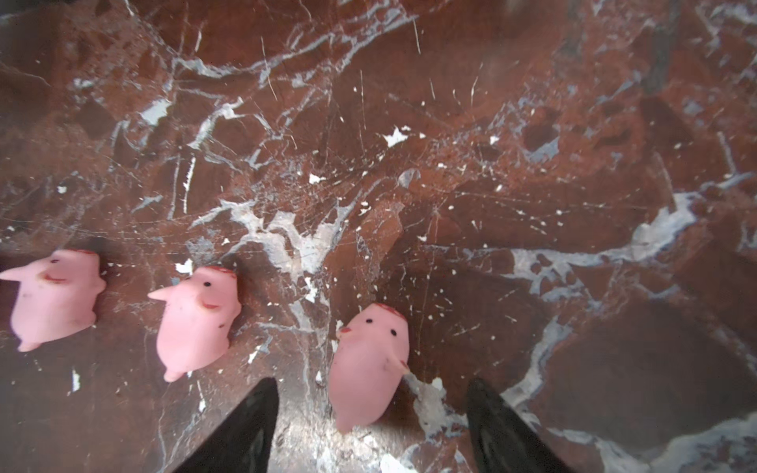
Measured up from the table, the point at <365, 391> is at 2.5 centimetres.
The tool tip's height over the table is 3.8 centimetres.
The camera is 13.9 centimetres above the table.
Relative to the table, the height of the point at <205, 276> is 1.9 centimetres.
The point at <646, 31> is 0.0 centimetres above the table.
